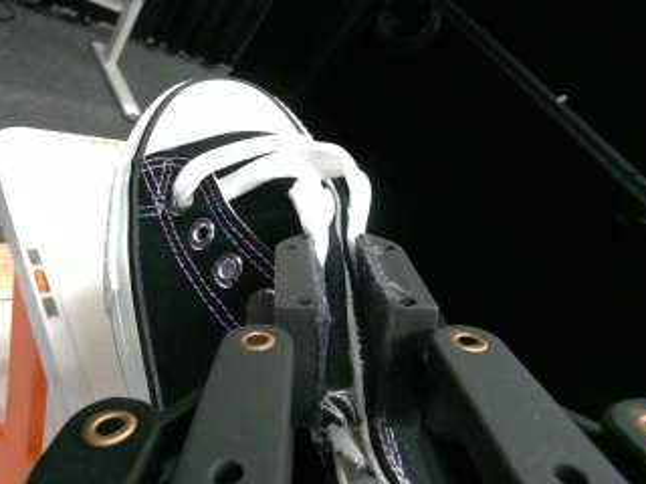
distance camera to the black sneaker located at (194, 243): 10.8 centimeters
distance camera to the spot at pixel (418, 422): 7.7 centimeters
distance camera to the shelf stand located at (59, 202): 21.3 centimeters
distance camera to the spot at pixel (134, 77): 191.7 centimeters
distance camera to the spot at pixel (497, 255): 127.7 centimeters
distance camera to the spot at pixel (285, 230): 11.6 centimeters
